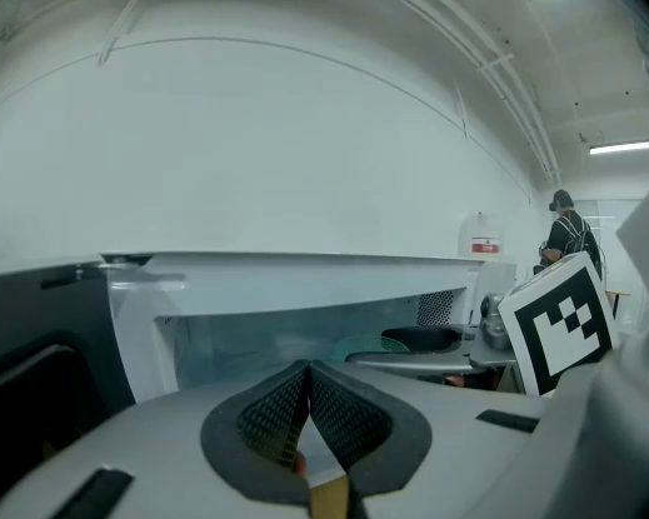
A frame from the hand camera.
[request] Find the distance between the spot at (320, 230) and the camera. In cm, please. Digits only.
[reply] 81.0
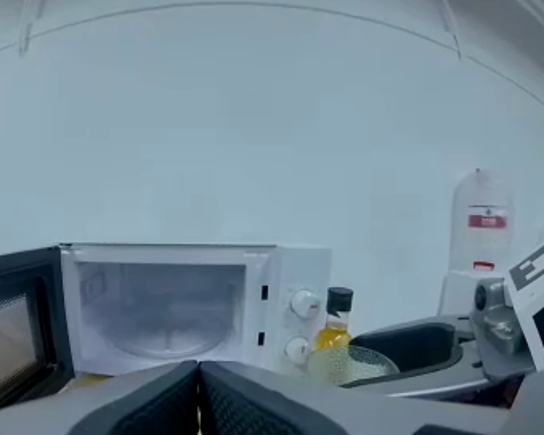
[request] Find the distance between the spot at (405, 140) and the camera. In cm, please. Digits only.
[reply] 118.0
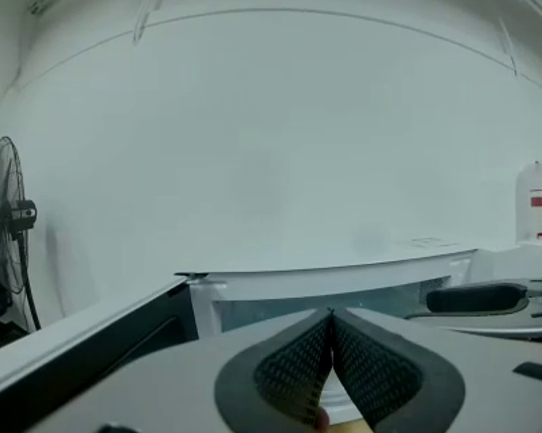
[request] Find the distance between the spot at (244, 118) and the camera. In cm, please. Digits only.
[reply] 85.8
